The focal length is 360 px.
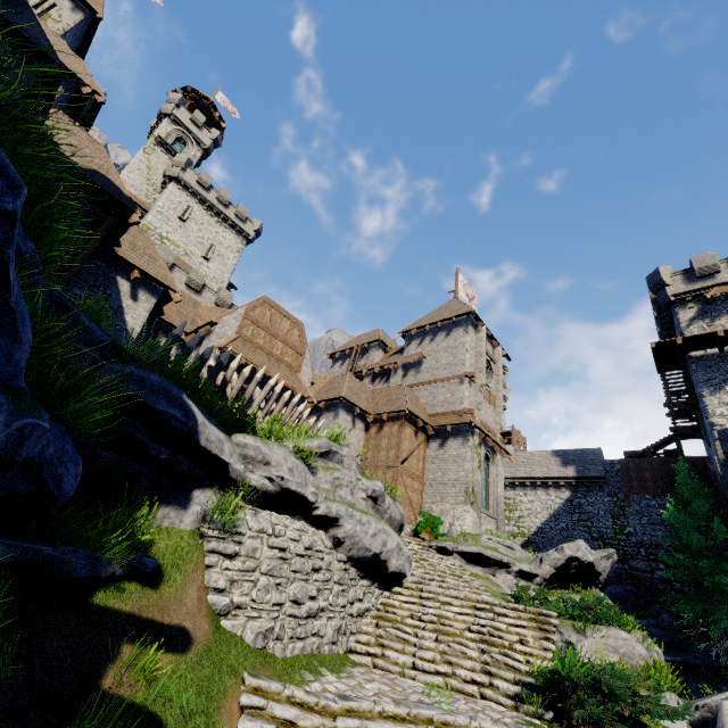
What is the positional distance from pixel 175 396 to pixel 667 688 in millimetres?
13332

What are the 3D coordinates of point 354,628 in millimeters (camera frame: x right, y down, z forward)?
(-269, 7351, 10117)

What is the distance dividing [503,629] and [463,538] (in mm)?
9100

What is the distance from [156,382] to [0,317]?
133 inches

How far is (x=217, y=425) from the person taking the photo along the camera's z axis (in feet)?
25.4

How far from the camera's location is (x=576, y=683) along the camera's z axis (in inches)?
301

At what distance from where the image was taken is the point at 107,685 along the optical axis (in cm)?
435

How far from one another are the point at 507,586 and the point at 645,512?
1793 cm

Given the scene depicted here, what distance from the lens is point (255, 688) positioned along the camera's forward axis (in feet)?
19.7

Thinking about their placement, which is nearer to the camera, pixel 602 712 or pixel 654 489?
pixel 602 712

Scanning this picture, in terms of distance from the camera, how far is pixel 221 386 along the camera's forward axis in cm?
1127

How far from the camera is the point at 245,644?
22.8 feet

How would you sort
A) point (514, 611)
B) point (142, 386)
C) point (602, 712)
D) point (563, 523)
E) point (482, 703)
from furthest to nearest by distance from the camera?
point (563, 523), point (514, 611), point (482, 703), point (602, 712), point (142, 386)

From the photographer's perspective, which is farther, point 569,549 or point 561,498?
point 561,498

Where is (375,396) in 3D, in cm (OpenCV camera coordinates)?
(90, 245, 2747)

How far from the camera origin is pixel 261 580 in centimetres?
762

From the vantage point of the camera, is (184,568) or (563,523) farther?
(563,523)

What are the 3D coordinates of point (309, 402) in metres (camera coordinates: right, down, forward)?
(-3.69, 2.60, 24.84)

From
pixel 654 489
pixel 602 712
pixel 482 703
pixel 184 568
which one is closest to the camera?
pixel 184 568

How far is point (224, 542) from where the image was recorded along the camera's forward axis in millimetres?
7340

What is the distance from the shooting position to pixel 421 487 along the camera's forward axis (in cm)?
2352

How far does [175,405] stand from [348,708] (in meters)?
6.08

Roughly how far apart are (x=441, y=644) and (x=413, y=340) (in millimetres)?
23329
